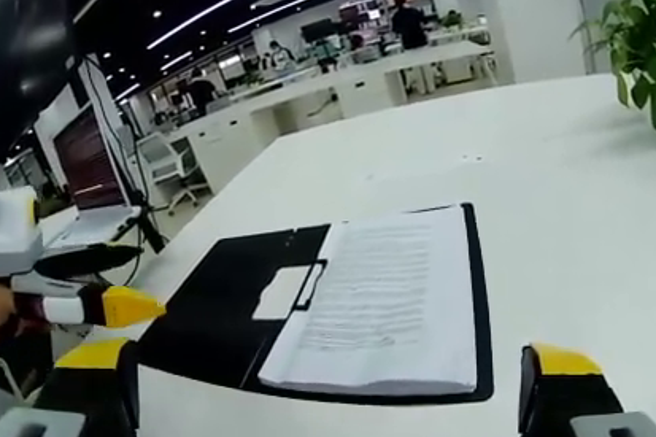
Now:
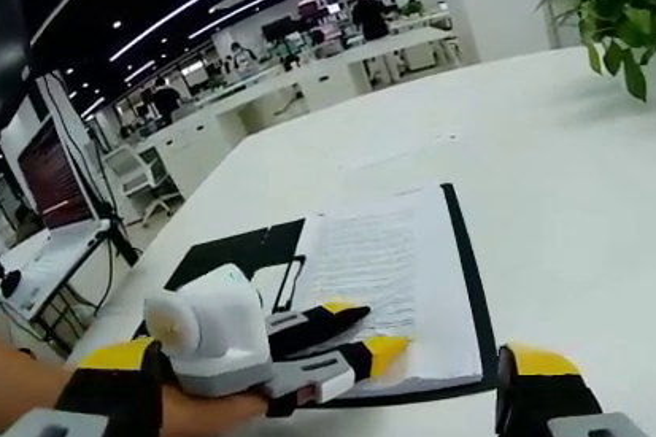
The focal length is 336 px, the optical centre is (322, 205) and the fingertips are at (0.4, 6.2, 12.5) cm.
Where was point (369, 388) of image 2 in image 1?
[374, 387]
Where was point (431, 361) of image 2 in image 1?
[433, 368]
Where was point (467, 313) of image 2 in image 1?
[471, 327]
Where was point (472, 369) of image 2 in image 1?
[467, 379]
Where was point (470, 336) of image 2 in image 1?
[471, 349]
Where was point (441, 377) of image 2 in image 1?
[441, 383]
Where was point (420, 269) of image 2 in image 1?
[432, 281]
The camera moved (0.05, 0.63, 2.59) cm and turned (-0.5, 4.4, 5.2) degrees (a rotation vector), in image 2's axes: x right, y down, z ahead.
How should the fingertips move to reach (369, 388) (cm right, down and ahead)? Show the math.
Match in image 1: (374, 387)
Lens distortion: too large to triangulate
Estimated depth ≈ 24.2 cm
Right of the camera ≈ 3.8 cm
Down from the camera ≈ 14.8 cm
Offset = (right, down, depth) - fingertips = (3.8, 14.8, 24.2) - (0.4, 6.2, 12.5) = (3.4, 8.6, 11.7) cm
If I closed now, would that point be between the fingertips? no
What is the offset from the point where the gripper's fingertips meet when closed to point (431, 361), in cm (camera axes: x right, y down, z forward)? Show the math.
Match in image 1: (433, 368)
Lens distortion: too large to triangulate
Estimated depth ≈ 24.0 cm
Right of the camera ≈ 8.7 cm
Down from the camera ≈ 12.6 cm
Offset = (right, down, depth) - fingertips = (8.7, 12.6, 24.0) - (0.4, 6.2, 12.5) = (8.3, 6.4, 11.5) cm
If I closed now, would that point be between the fingertips? no
